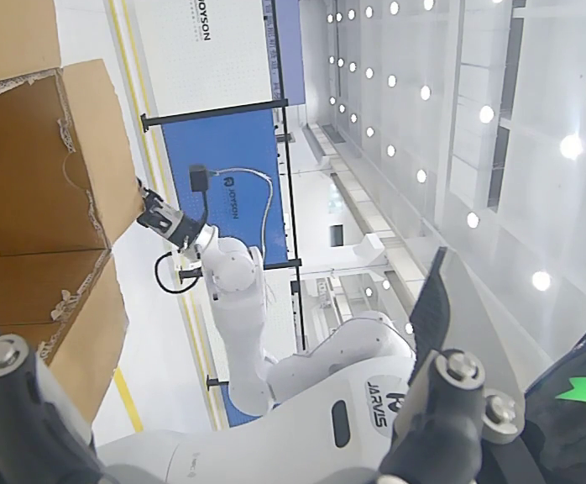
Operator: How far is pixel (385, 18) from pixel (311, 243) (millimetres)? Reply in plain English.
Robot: In the real scene, pixel (385, 18) and pixel (311, 243) are separated by 4527 mm, point to point.
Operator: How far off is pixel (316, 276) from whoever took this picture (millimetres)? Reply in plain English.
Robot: Pixel (316, 276) is at a depth of 7596 mm.
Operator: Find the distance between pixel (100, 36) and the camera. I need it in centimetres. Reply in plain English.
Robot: Looking through the camera, pixel (100, 36) is about 236.7 cm away.
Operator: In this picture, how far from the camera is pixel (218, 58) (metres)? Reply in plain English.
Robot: Pixel (218, 58) sits 2.805 m from the camera.
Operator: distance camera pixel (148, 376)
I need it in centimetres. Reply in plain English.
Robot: The range from the camera to pixel (148, 376) is 268.8 cm.
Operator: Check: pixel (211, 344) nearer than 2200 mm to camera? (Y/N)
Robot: N
